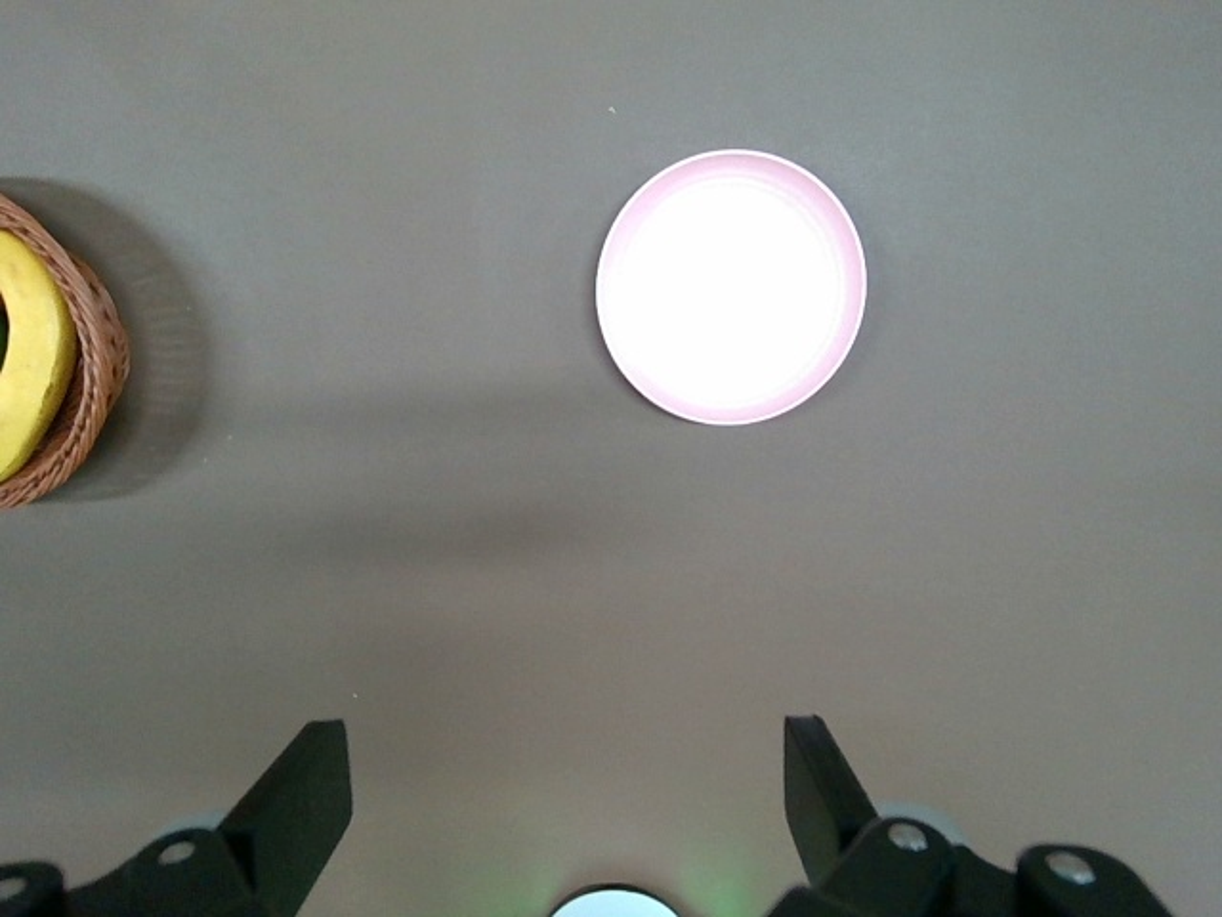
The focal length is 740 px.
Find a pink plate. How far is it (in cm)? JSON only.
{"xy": [732, 289], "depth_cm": 55.6}
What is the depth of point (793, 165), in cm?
52.5
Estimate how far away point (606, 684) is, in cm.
64.0
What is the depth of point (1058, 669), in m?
0.624
